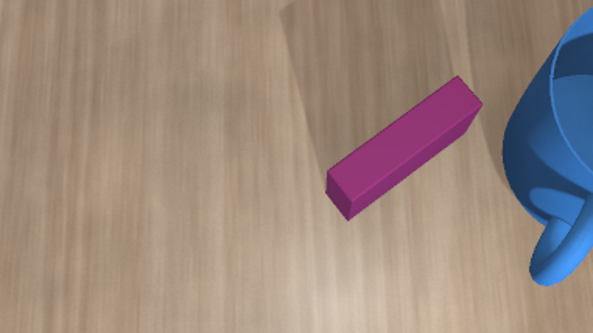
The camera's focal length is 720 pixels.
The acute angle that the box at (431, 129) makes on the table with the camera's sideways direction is 37°.
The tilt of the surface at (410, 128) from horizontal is 0°.
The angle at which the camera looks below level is 74°.
